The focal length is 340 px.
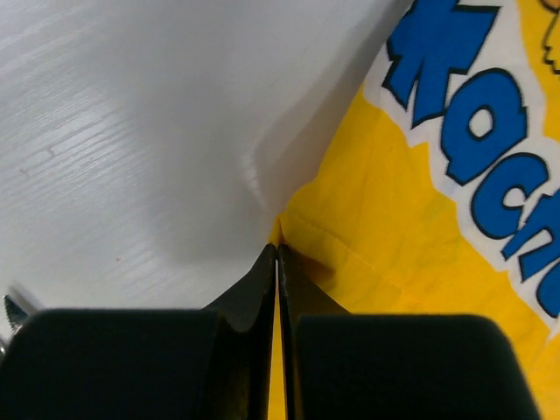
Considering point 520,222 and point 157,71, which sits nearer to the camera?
point 157,71

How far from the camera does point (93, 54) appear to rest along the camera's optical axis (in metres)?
0.107

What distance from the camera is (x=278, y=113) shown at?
13.0cm

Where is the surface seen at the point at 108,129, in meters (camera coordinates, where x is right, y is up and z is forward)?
(-0.059, 0.027, 0.116)

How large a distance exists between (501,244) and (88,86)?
8.08 inches

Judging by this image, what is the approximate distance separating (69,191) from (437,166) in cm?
15.0

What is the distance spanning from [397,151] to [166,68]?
0.315 ft

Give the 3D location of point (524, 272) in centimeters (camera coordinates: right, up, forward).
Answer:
(14.3, -3.7, 19.9)

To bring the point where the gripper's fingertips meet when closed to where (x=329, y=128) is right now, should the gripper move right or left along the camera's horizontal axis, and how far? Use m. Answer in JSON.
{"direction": "right", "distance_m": 0.022}

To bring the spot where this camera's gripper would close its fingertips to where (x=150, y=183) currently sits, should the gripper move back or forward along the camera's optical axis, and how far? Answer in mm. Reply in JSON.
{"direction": "back", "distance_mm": 22}

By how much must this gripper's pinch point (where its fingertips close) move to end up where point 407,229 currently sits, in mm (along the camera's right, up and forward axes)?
(63, 8, 14)

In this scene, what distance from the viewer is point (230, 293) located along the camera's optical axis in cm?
9.1

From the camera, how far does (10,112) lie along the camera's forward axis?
0.350 feet

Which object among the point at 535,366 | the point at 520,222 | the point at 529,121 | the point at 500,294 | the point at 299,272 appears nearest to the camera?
the point at 299,272

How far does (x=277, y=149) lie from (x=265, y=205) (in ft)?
0.079

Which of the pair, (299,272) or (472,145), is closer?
(299,272)

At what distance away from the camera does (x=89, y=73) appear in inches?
4.26

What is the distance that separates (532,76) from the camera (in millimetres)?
146

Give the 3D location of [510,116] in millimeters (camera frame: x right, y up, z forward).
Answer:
(103, 42, 152)

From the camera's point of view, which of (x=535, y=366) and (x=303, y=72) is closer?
(x=303, y=72)

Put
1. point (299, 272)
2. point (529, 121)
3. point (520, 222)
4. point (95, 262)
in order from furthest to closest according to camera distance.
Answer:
point (520, 222) → point (529, 121) → point (95, 262) → point (299, 272)

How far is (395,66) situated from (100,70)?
0.344ft

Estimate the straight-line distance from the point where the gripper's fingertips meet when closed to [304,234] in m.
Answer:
0.015

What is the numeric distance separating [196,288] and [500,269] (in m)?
0.168

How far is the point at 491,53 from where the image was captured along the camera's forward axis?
137 millimetres

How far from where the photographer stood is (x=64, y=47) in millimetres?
104

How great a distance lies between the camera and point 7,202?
0.117 metres
